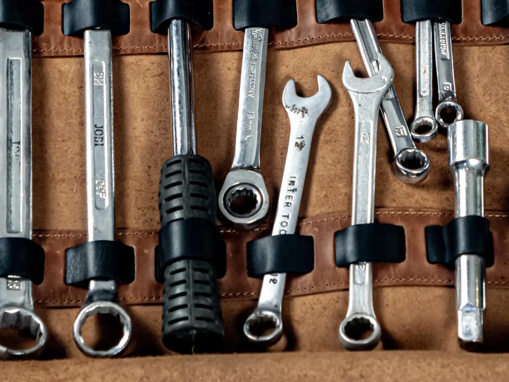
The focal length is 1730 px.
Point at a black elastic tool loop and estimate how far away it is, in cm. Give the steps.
Pixel: (370, 244)
Edges: (336, 246), (404, 240)
Apparent span = √((404 − 336)² + (246 − 240)²) = 68 px
Real span ≈ 3.8 cm
Distance from the camera = focal length × real span ÷ apparent span = 1730 × 3.8 ÷ 68 = 96.7 cm
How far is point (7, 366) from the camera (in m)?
0.896
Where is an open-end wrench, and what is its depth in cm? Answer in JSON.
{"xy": [14, 146], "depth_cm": 96.1}
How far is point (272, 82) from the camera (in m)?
1.019
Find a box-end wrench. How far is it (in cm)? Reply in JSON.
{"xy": [97, 137], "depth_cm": 97.5}
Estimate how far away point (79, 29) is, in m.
1.005
